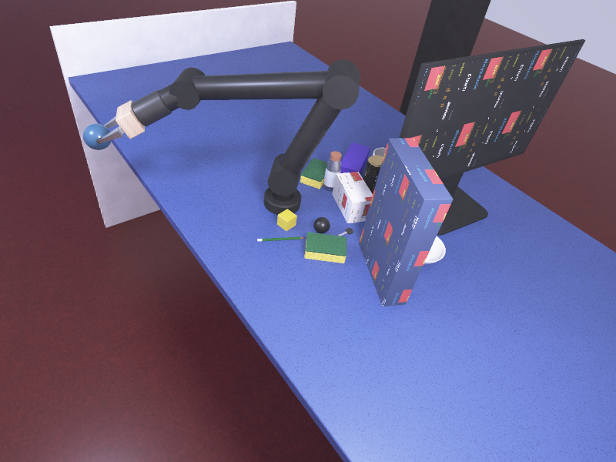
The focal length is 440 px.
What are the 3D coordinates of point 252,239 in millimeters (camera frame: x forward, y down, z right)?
(1096, 22, -140)

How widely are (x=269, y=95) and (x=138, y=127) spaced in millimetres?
352

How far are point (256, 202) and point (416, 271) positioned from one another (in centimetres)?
49.4

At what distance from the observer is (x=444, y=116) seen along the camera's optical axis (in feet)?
3.224

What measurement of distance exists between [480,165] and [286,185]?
21.71 inches

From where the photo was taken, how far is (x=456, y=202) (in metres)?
1.290

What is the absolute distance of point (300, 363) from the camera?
2.842ft

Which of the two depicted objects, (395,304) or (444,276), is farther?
(444,276)

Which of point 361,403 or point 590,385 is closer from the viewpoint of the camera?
point 361,403

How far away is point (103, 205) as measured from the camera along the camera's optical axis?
199.2cm

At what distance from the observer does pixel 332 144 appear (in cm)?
145.8

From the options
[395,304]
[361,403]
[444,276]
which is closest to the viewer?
[361,403]

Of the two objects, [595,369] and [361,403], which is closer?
[361,403]

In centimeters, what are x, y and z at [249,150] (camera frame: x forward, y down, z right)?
(137.5, -25.3, -18.3)

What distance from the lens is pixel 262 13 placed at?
188.2cm

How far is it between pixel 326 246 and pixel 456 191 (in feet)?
1.689

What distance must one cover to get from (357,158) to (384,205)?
0.409 metres

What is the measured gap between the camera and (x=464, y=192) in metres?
1.334

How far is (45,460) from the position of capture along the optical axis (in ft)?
4.425

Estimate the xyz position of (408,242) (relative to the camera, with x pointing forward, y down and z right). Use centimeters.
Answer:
(85.0, 2.3, 19.5)

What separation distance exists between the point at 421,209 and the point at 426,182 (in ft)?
0.194

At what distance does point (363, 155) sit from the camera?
4.398 feet

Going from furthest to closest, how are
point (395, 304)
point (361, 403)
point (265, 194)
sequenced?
point (265, 194)
point (395, 304)
point (361, 403)
